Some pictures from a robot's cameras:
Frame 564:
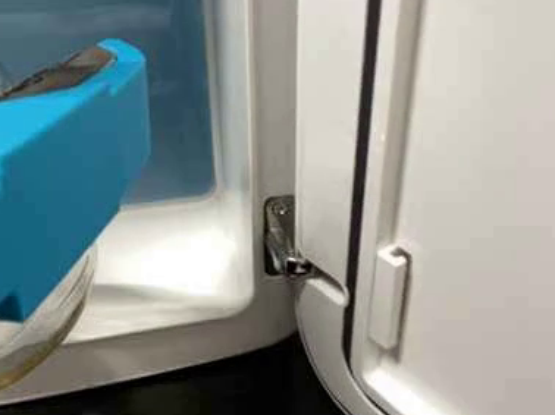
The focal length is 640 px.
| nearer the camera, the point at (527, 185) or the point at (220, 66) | The point at (527, 185). |
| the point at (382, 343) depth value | 20 cm. |
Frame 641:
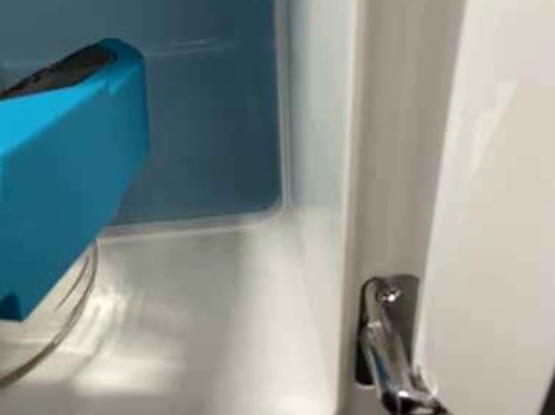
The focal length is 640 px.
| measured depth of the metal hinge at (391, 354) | 14 cm. |
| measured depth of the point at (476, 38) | 9 cm. |
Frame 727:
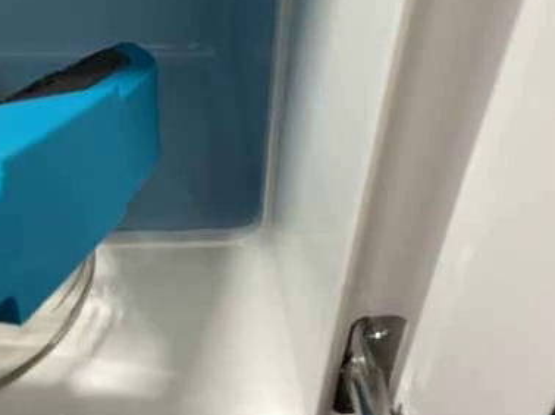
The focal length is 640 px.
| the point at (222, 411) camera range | 18 cm. |
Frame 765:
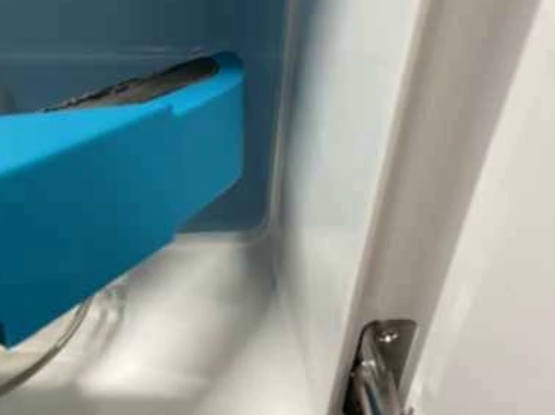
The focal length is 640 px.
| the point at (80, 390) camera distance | 18 cm. |
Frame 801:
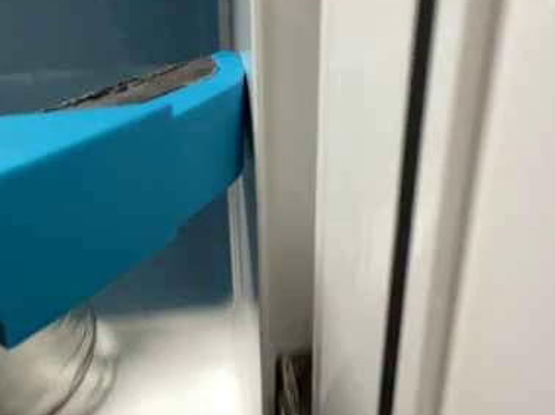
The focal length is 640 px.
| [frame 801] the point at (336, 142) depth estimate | 14 cm. |
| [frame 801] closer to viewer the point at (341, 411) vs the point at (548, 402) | The point at (548, 402). |
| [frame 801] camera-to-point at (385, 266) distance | 14 cm. |
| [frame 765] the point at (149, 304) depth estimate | 20 cm. |
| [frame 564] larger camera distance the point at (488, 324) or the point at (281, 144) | The point at (281, 144). |
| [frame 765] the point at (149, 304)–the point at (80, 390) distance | 3 cm. |
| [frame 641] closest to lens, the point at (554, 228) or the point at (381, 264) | The point at (554, 228). |
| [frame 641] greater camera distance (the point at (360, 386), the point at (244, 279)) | The point at (244, 279). |
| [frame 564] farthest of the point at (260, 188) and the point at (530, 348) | The point at (260, 188). |
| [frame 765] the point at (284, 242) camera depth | 21 cm. |
